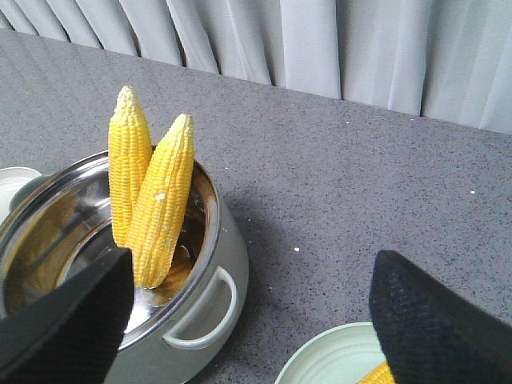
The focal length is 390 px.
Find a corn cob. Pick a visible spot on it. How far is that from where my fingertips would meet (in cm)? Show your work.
Where the fingertips would meet: pixel (256, 278), depth ≈ 12.0 cm
Corn cob: pixel (158, 214), depth ≈ 37.8 cm
Forward = object depth - fingertip depth = 37.8 - 12.0 = 25.8 cm
Right of the fingertips ≈ -9.3 cm
Down from the fingertips ≈ 0.3 cm
Distance = sqrt(forward^2 + right^2 + down^2) = sqrt(25.8^2 + (-9.3)^2 + 0.3^2) = 27.4 cm
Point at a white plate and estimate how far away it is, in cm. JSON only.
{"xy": [344, 354], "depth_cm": 38.1}
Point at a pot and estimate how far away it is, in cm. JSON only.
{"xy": [58, 230], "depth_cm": 44.4}
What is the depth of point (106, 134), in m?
0.705
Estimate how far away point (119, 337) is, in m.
0.109
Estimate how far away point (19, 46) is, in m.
1.005
